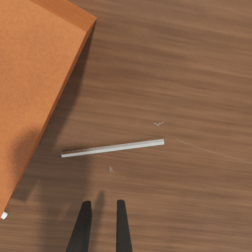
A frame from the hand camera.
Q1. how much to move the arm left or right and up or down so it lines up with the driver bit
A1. 0.2 centimetres right / 0.0 centimetres up

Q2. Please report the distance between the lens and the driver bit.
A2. 16.5 centimetres

